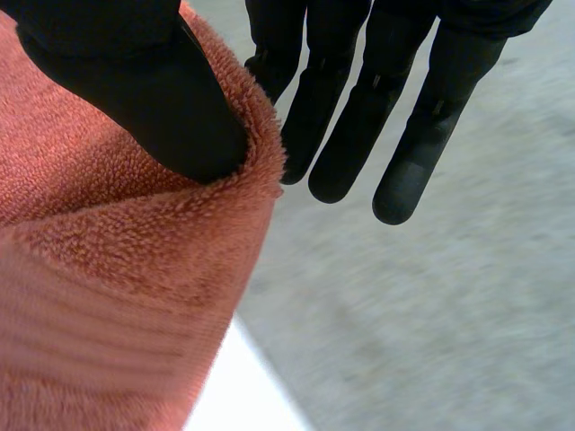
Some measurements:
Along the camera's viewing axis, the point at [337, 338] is 554mm out.
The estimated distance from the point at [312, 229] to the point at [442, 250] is 196mm.
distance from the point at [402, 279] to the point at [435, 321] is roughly 74mm
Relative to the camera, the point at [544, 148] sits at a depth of 478mm.
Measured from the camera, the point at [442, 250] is 513mm away.
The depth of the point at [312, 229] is 572mm.
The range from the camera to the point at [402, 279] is 528mm.
